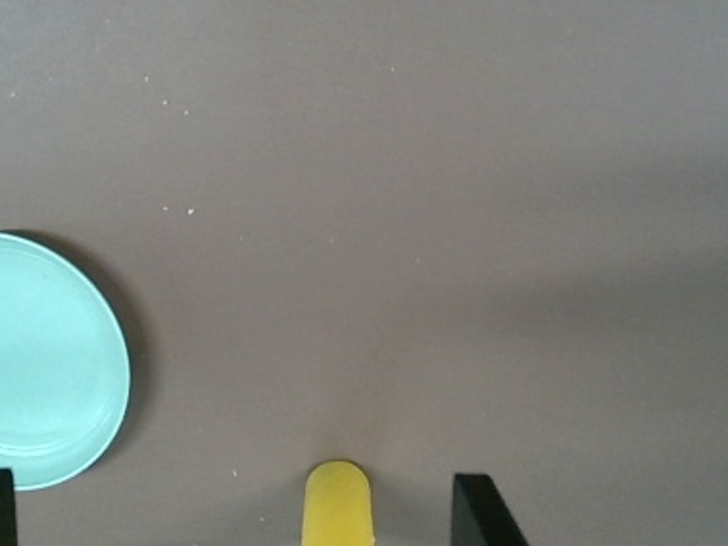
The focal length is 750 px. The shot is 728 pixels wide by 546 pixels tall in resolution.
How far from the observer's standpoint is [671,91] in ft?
1.60

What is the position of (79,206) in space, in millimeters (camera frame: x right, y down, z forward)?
(-203, -47, 512)

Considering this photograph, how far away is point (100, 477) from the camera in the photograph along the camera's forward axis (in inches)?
22.43

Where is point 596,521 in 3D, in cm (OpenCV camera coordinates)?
(16.7, 18.0, 57.1)

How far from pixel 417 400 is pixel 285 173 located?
0.19 metres

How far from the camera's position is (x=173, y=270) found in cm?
52.4

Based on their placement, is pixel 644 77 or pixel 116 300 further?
pixel 116 300

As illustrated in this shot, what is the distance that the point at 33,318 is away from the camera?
1.737 feet

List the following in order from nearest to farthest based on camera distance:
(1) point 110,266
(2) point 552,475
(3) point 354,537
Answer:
(3) point 354,537, (1) point 110,266, (2) point 552,475

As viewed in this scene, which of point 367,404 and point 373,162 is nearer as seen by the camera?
point 373,162

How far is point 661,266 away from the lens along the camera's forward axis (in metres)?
0.52

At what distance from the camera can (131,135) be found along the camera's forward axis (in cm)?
49.8

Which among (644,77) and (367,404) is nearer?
(644,77)

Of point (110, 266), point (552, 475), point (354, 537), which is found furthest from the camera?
point (552, 475)

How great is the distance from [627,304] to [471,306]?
10.4 centimetres

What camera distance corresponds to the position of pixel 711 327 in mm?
530

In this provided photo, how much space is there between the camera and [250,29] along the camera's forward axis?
47.9 centimetres

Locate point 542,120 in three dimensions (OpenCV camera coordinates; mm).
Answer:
(116, -101, 494)

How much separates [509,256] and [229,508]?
0.932ft

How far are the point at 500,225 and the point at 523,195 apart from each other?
25 millimetres

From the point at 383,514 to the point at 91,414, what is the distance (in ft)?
0.76

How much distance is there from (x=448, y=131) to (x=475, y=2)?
84 millimetres

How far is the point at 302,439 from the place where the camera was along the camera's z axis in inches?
21.96
